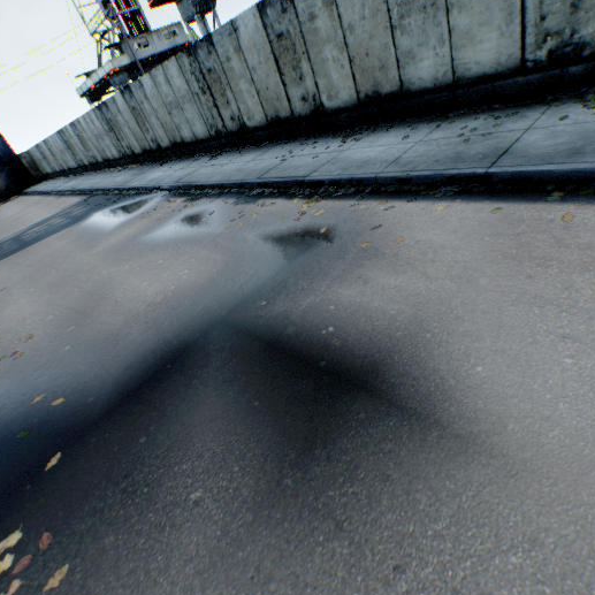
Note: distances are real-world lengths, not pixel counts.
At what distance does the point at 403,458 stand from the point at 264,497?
1029 millimetres

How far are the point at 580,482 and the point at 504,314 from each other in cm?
148

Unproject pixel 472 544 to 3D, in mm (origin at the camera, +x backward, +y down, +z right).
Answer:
(-2049, 1353, 954)

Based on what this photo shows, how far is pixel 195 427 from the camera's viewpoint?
342 cm

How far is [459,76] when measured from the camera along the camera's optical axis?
24.3 ft

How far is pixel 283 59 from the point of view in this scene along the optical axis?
32.6 feet

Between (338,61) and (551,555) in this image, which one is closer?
(551,555)

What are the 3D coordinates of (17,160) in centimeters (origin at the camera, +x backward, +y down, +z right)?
(-4036, -1539, -3143)

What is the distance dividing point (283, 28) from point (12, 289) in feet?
32.2

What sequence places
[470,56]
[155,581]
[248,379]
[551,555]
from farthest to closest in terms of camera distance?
[470,56], [248,379], [155,581], [551,555]

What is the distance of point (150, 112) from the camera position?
650 inches

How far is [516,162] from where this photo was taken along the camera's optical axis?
199 inches

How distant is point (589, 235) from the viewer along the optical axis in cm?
373

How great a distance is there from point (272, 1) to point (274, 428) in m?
10.4

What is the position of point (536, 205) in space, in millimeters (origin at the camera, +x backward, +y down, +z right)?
(-4451, -1093, 2829)

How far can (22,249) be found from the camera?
1367cm

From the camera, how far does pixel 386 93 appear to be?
28.3 ft

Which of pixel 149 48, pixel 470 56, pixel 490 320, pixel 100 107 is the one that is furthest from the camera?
pixel 149 48

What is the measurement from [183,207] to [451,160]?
7.10 meters

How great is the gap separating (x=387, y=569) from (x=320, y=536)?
433 mm

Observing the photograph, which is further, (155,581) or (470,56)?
(470,56)

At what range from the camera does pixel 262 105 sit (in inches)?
453

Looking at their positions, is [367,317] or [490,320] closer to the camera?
[490,320]
